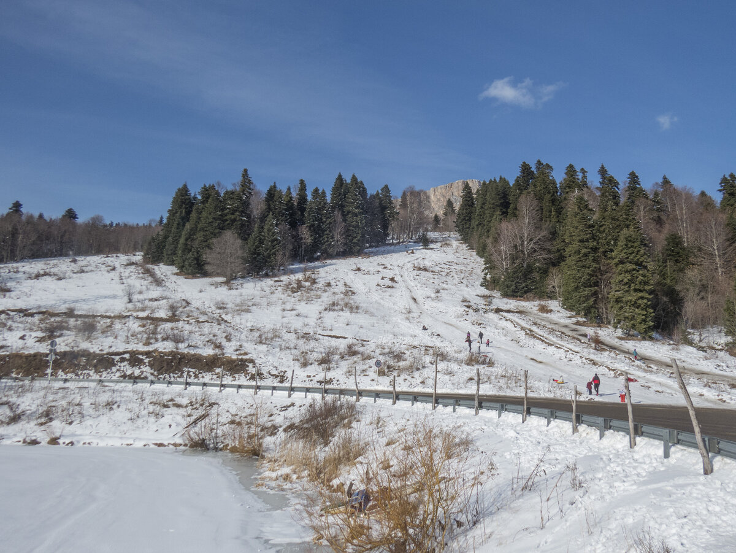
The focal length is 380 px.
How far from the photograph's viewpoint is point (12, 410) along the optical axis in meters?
22.6

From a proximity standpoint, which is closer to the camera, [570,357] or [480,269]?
[570,357]

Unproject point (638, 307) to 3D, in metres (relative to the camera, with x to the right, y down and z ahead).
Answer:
(27.33, 3.16, 38.56)

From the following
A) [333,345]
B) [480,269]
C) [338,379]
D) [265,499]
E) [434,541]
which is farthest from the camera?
[480,269]

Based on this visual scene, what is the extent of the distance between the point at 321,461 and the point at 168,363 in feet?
74.8

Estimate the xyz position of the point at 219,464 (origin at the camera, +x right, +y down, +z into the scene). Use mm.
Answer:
(-6527, 8271, 16797)

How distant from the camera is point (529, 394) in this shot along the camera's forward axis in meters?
25.6

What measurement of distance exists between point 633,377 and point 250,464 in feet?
92.4

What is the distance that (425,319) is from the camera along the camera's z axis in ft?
158

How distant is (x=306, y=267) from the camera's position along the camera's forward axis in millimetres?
70312

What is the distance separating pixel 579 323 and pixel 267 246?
1918 inches

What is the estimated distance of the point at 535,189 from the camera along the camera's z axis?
74.5m

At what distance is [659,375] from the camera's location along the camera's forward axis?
29109 mm

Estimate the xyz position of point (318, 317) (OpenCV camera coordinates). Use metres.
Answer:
(-6.18, 5.08, 47.09)

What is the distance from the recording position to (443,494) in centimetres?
939

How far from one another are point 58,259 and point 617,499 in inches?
3719

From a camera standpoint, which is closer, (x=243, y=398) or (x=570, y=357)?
(x=243, y=398)

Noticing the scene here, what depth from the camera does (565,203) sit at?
220 ft

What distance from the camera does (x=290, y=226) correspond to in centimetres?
7975

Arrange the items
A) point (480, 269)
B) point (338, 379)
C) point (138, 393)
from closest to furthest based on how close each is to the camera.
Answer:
1. point (138, 393)
2. point (338, 379)
3. point (480, 269)

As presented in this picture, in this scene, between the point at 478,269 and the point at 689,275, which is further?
the point at 478,269

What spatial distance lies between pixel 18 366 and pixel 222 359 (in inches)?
583

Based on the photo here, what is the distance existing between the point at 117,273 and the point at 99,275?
9.11 feet
